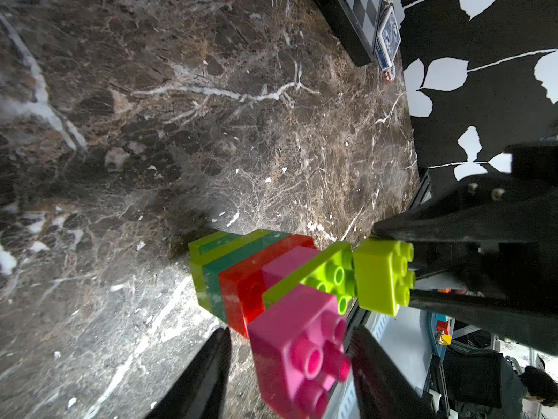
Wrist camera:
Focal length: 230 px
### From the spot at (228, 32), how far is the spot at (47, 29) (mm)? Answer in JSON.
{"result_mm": 132}

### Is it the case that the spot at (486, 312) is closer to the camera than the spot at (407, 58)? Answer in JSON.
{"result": true}

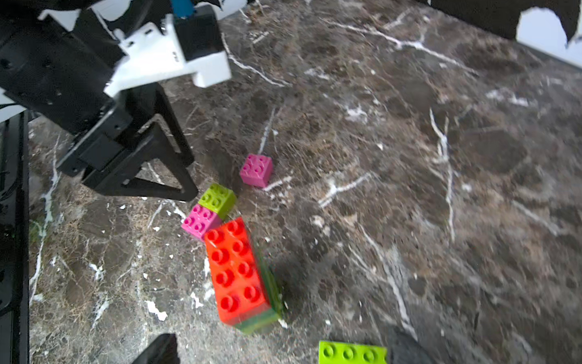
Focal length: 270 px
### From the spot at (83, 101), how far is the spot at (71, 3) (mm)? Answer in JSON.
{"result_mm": 57}

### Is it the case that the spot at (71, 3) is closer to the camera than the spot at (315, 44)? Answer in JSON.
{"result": true}

